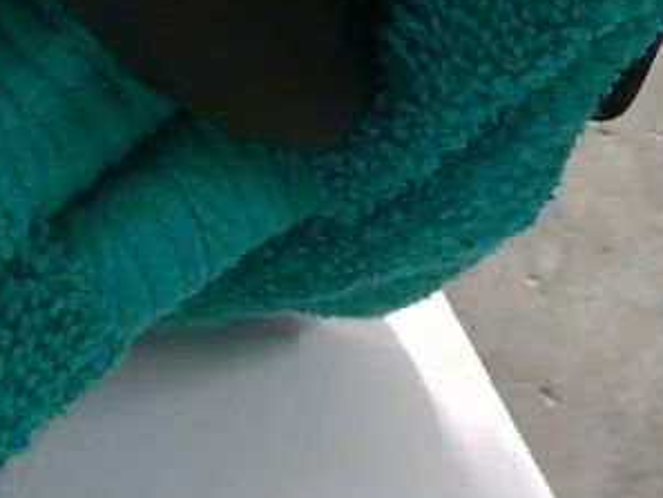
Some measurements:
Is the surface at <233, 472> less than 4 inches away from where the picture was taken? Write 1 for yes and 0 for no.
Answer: 0
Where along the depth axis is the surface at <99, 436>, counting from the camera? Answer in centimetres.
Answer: approximately 18.3 centimetres
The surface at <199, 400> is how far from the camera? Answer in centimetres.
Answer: approximately 20.7 centimetres
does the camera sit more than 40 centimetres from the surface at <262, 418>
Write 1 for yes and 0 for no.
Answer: 0
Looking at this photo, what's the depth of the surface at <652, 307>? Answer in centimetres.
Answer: approximately 54.3 centimetres
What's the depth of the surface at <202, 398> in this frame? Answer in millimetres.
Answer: approximately 209 millimetres
